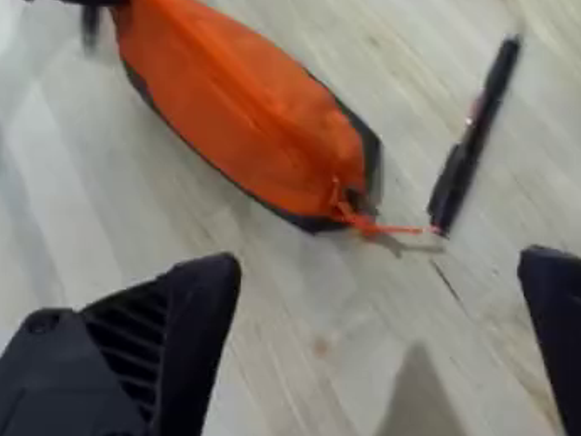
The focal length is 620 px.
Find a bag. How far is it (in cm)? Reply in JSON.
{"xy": [239, 100], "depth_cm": 33.2}
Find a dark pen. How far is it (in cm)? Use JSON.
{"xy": [457, 177], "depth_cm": 36.7}
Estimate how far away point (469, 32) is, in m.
0.404
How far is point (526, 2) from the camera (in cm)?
39.8
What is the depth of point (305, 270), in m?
0.388
